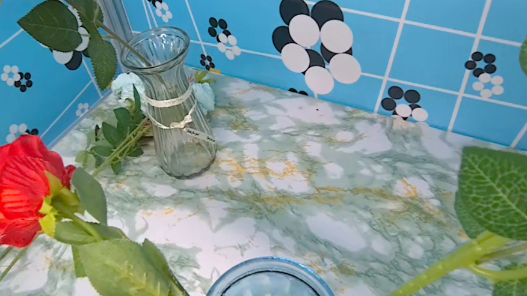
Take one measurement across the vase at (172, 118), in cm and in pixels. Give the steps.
Real size ≈ 22.8 cm
Edge pixels: (149, 29), (187, 177)
Apparent size = sqrt((187 - 149)^2 + (177 - 29)^2) = 153 px
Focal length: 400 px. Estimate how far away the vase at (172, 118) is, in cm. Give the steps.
Depth = focal length * real size / apparent size = 400 * 22.8 / 153 = 59.6 cm
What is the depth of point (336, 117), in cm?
72.8
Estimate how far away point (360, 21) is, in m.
0.62
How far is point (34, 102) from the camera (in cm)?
81.8
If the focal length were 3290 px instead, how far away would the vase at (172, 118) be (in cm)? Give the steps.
Depth = focal length * real size / apparent size = 3290 * 22.8 / 153 = 490.3 cm
